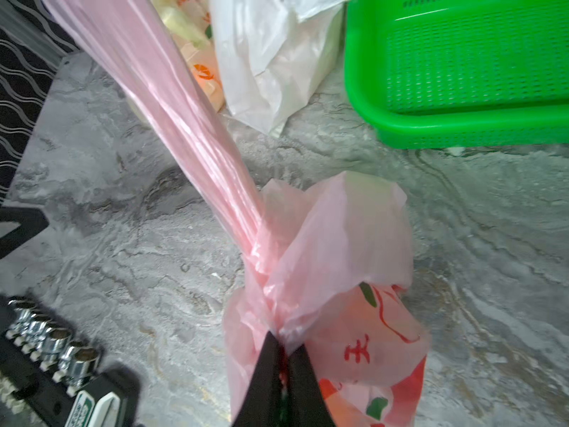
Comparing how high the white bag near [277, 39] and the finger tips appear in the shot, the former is higher.
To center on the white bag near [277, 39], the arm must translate left.
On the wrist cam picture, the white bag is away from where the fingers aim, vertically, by 12.6 cm up.
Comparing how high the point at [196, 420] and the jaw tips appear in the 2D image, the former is lower.
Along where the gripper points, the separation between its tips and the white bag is 25.0 cm.
